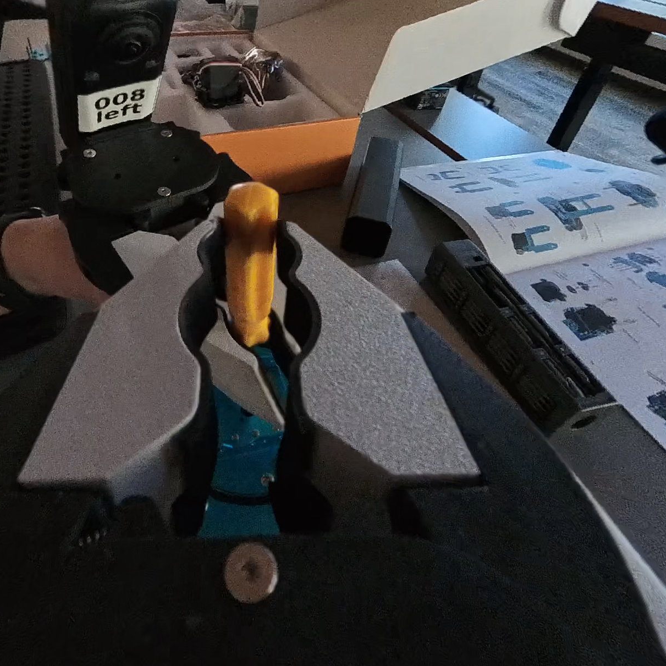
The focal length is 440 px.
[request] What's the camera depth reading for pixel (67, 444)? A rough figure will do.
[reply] 0.07 m
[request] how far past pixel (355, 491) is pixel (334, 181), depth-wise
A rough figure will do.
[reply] 0.44 m
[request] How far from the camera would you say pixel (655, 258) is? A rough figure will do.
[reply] 0.50 m
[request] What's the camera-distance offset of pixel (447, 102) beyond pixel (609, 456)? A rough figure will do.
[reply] 0.39 m
